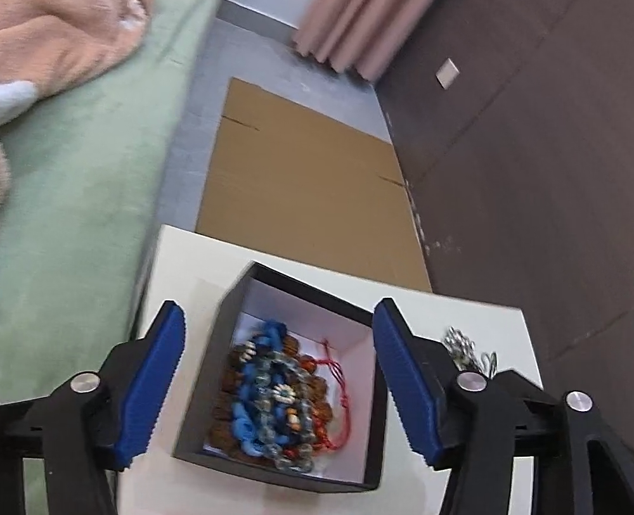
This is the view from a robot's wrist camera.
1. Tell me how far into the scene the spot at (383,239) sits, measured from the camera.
Around 115.3cm
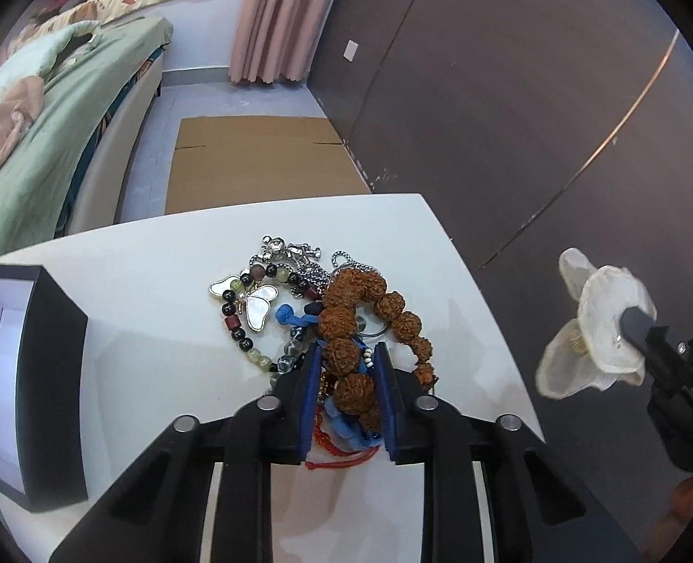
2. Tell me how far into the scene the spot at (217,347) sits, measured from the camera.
Around 14.2cm
